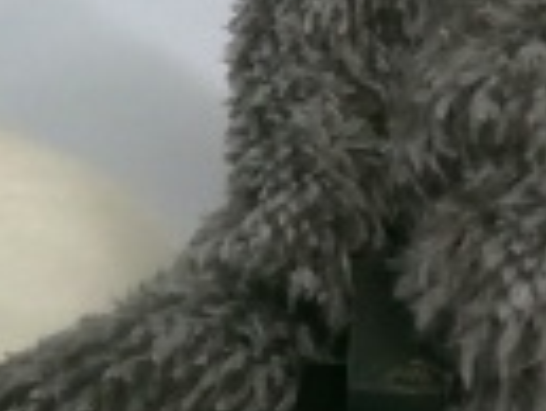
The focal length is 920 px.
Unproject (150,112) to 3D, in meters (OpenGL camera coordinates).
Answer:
(-0.029, 0.022, -0.235)

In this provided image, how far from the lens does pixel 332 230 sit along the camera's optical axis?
97 millimetres

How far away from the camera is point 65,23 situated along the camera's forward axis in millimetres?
244

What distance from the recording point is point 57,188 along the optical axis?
0.404 feet

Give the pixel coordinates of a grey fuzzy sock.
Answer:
(518, 99)

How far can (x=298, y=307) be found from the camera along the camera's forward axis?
9.7 cm

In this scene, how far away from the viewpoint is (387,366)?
81mm

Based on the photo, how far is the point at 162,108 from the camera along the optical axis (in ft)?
0.769

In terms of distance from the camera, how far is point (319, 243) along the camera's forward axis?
97 millimetres

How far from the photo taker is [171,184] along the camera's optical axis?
228 millimetres

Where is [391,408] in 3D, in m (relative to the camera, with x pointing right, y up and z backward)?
(0.010, -0.017, -0.077)
